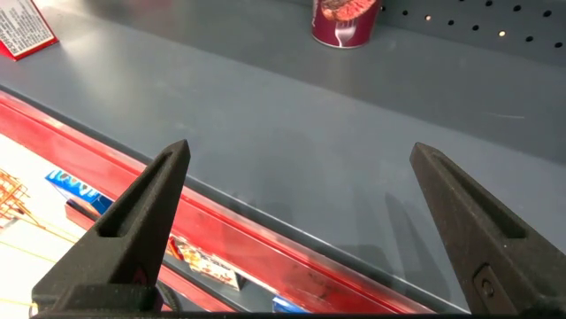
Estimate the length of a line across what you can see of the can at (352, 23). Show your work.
True size ≈ 6.4 cm
Opposite edges: (312, 23), (374, 23)
Size in pixels = 374 - 312 = 62 px
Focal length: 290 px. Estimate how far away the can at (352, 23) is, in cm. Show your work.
Depth = focal length * true size / size in pixels = 290 * 6.4 / 62 = 29.9 cm
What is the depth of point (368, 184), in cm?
19.5
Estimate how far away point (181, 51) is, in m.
0.296
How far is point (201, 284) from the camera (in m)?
0.547
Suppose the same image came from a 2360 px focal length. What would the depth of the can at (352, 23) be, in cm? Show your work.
Depth = focal length * true size / size in pixels = 2360 * 6.4 / 62 = 243.6 cm
